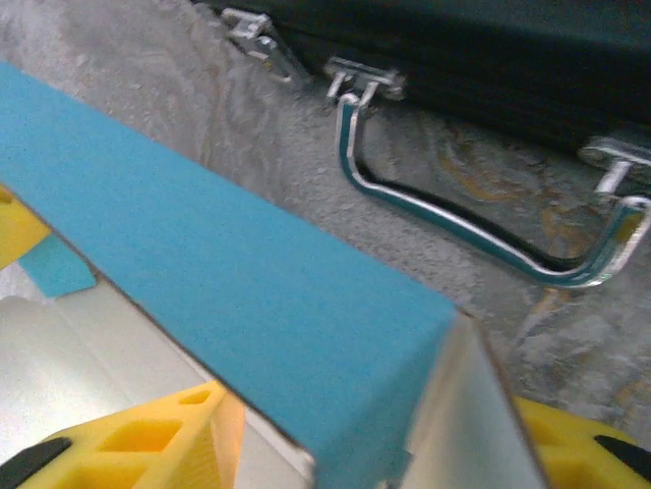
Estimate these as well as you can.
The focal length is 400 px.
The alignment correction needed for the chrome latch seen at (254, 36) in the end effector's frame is 0.029 m to the left and 0.080 m up.
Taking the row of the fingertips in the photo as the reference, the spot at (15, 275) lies above it.
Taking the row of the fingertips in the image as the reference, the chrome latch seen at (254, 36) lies above it.
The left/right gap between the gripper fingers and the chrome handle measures 0.074 m to the right.
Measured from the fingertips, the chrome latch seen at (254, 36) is 0.135 m away.
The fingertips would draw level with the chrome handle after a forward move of 0.029 m.
